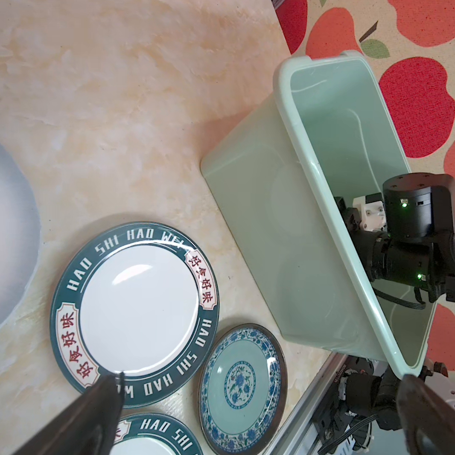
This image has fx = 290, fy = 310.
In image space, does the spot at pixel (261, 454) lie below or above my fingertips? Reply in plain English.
The spot at pixel (261, 454) appears below the fingertips in the image.
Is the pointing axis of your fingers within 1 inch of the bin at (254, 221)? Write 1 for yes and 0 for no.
0
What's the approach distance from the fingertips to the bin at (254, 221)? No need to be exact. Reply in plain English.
Counting only the direction the gripper points, the bin at (254, 221) is ahead of the jaw tips by 11 inches.
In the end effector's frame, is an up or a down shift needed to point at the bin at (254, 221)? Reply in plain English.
In the gripper frame, the vertical direction toward the bin at (254, 221) is down.
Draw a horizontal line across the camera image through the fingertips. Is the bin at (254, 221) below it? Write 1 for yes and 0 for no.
0.
